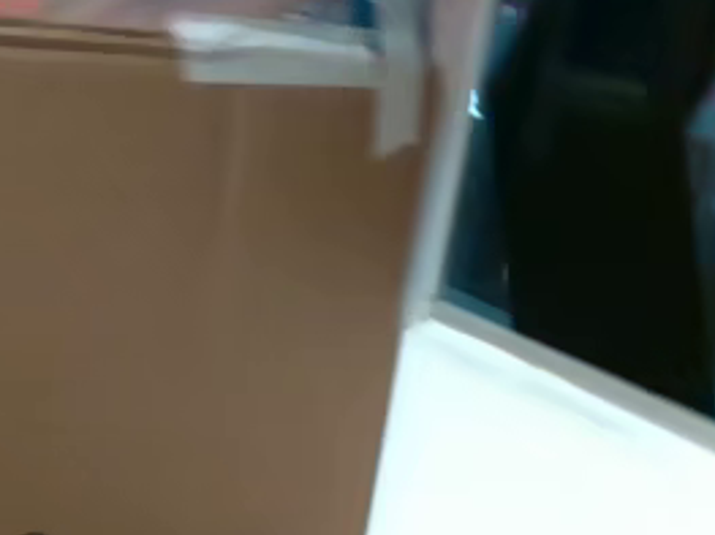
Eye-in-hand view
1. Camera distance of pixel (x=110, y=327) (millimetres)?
About 631 millimetres.
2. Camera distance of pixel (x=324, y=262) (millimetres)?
About 755 millimetres.
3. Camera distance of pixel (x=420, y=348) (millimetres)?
About 873 millimetres.
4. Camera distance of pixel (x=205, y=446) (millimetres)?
About 728 millimetres.
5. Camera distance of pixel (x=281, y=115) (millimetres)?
About 676 millimetres.
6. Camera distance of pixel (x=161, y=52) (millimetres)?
About 593 millimetres.
